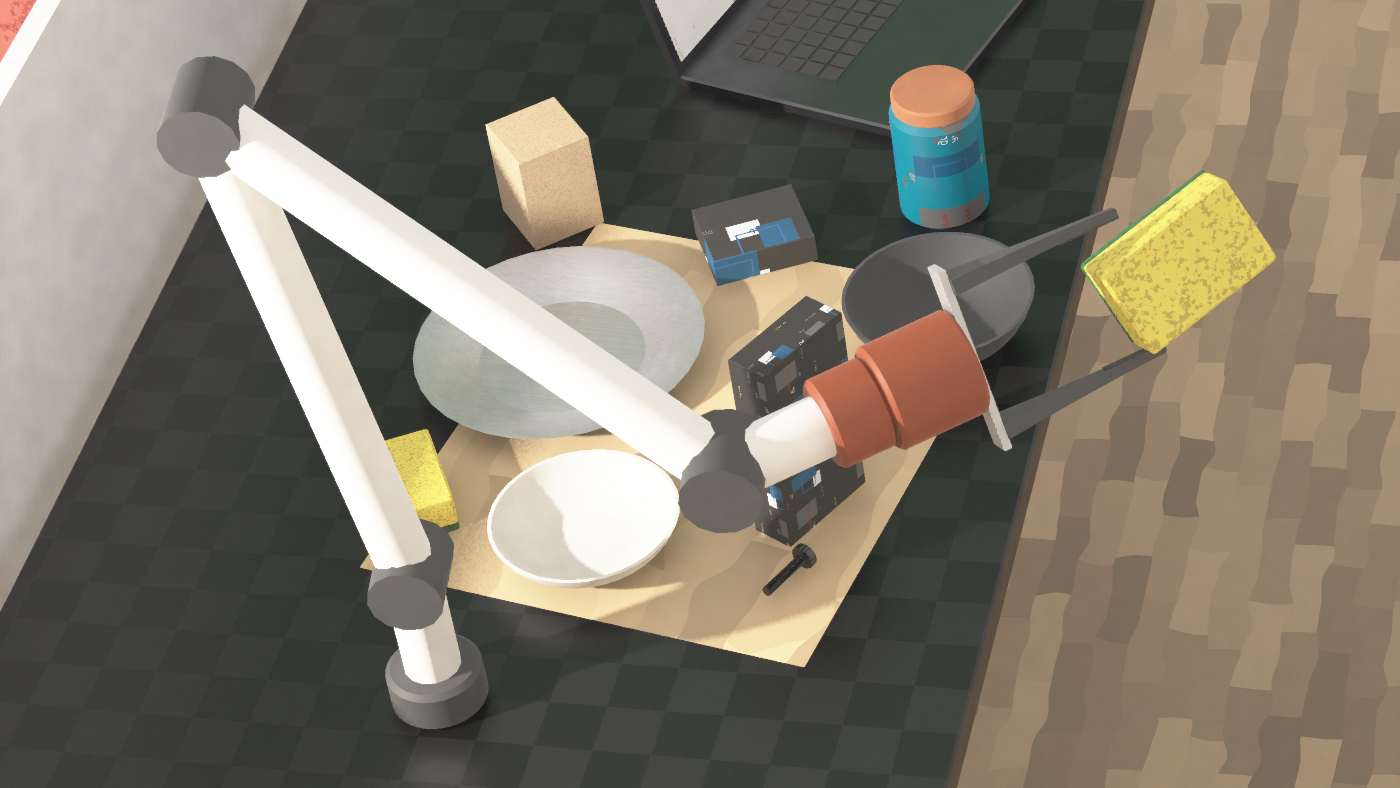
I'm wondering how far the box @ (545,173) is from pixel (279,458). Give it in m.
0.33 m
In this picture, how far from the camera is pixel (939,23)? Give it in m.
3.51 m
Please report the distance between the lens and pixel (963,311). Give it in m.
3.24 m
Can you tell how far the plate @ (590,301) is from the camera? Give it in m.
3.31 m
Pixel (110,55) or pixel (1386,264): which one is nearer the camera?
pixel (110,55)
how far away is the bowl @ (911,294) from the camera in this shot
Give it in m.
3.25 m
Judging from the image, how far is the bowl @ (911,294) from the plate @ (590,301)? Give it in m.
0.26 m
